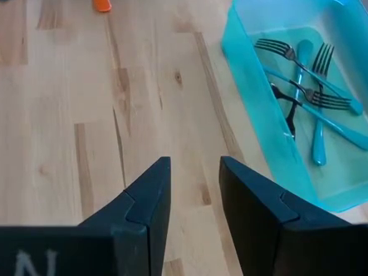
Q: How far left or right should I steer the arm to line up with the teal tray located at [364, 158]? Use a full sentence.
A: The arm's lateral step to align the jaws with the teal tray located at [364, 158] is 23.0 cm right.
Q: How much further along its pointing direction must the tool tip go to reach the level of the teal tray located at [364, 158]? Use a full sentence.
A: In the pointing direction, the distance still to close between the jaws and the teal tray located at [364, 158] is 20.9 cm.
